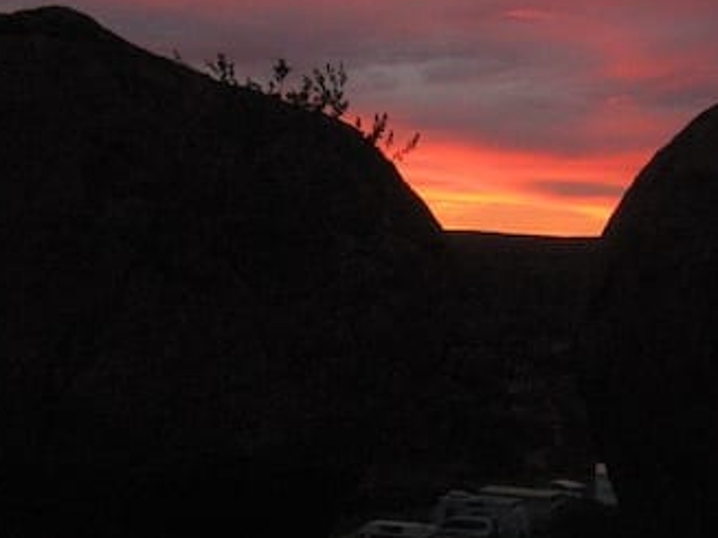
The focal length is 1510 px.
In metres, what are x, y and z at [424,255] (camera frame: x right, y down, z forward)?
(0.43, -0.09, 10.10)

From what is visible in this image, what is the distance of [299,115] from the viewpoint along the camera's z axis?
32.9ft

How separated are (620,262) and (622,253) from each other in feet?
0.12

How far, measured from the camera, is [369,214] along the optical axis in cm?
990

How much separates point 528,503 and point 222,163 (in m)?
18.5

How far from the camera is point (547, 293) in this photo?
40708 mm

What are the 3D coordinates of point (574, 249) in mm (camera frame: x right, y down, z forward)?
(7220, -650, 52078)

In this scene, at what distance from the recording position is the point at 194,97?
956 cm

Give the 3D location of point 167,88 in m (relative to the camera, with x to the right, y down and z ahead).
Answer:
(-1.20, -1.13, 9.50)

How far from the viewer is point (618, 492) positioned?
21.4ft

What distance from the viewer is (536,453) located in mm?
33063

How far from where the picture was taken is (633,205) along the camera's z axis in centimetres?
655

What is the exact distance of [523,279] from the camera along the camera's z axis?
41.6 metres

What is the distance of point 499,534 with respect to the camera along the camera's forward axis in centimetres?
2503

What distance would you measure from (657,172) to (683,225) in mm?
457
